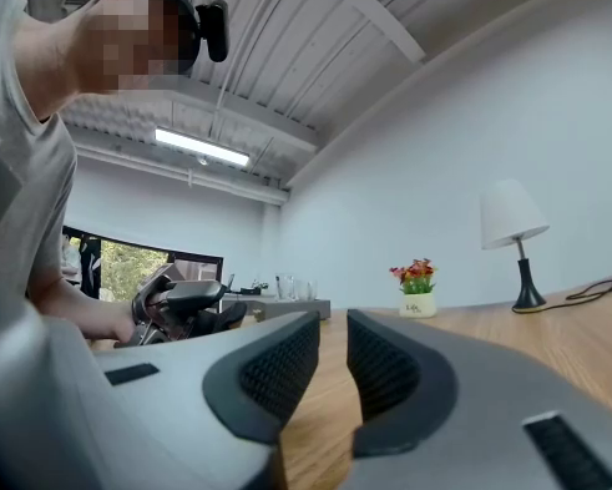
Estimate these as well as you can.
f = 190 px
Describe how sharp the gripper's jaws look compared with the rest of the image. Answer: The nearest parts of the gripper look soft and slightly blurred, while the objects further back are somewhat clearer.
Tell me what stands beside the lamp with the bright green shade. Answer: The lamp's shade is white, not green; a pot of flowers stands to its left.
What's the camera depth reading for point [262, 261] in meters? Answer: About 3.58 m.
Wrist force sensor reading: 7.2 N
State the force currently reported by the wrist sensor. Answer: The wrist force sensor reports 7.2 N.
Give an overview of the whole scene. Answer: A gripper with two dark textured pads is held low over a wooden surface in a room with pale walls and a high ceiling. A lamp and a pot of flowers stand on the surface, with clear glass-like items further back. On the left, a person in a grey T-shirt with a pixelated face leans in, with a handheld device at their hand.
